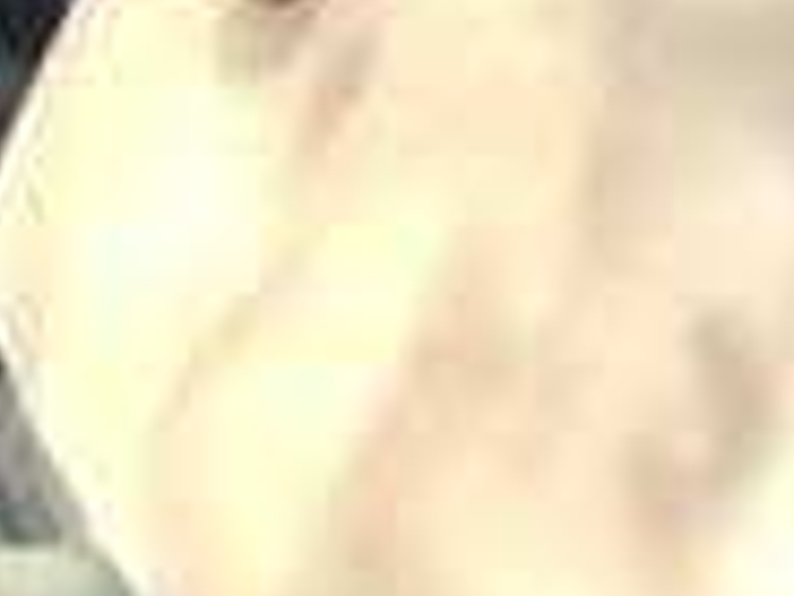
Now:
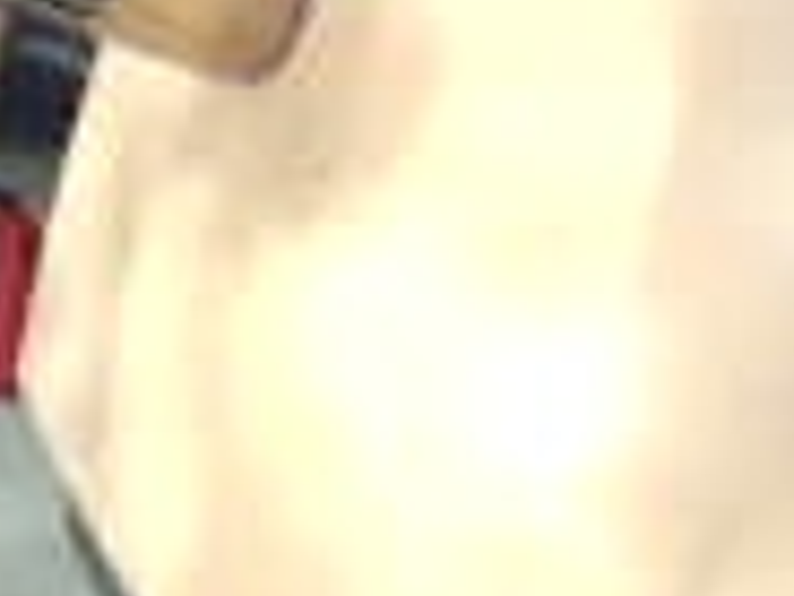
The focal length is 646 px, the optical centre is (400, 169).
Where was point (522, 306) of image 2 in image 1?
[529, 236]
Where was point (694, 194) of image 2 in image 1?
[693, 161]
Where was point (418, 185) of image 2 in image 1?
[442, 123]
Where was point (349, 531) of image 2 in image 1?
[333, 427]
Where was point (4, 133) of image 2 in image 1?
out of view
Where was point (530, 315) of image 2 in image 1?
[536, 244]
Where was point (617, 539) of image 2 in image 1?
[592, 441]
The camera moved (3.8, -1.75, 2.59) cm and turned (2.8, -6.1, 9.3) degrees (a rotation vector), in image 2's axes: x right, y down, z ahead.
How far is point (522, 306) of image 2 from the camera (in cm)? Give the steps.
Match in image 1: (529, 236)
Lens distortion: small
Corrected for the turn = (529, 236) rotated by (-2.8, 6.1, -9.3) degrees = (615, 242)
Parallax in x = 615 - 522 = 93 px
Pixels from centre = 615 - 400 = 215 px
Depth = (focal length * move right - pixels from centre * move ahead) / parallax = (646 * 3.8 - 215 * 2.59) / 93 = (2454.8 - 556.85) / 93 = 1897.95 / 93 = 20.4 cm
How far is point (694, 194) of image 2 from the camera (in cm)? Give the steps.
Match in image 1: (693, 161)
Lens distortion: too large to triangulate
Depth by eye ~ 17.3 cm
